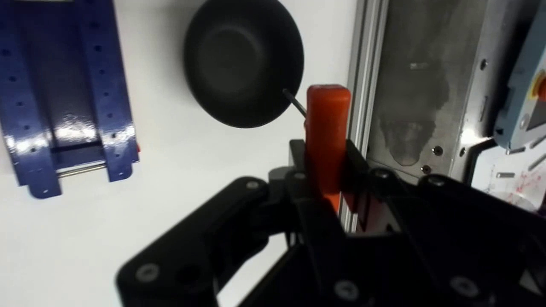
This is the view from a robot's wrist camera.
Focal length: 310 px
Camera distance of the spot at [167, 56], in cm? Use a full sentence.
The spot at [167, 56] has a depth from the camera of 41.5 cm.

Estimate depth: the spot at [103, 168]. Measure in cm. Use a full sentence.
In camera coordinates, the spot at [103, 168] has a depth of 40.5 cm.

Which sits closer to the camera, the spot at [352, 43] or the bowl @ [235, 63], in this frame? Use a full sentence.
Of the spot at [352, 43] and the bowl @ [235, 63], the shallower in depth is the bowl @ [235, 63].

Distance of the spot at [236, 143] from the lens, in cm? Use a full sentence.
The range from the camera to the spot at [236, 143] is 49.6 cm.

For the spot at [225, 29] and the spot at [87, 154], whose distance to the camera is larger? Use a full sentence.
When the spot at [225, 29] and the spot at [87, 154] are compared by camera distance, the farther is the spot at [225, 29].

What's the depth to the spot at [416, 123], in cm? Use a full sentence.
The depth of the spot at [416, 123] is 50.0 cm.

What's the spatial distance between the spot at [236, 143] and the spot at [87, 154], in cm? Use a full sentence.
The estimated distance from the spot at [87, 154] to the spot at [236, 143] is 20.5 cm.

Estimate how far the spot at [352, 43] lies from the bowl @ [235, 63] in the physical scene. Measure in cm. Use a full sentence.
Between the bowl @ [235, 63] and the spot at [352, 43], the distance is 23.8 cm.

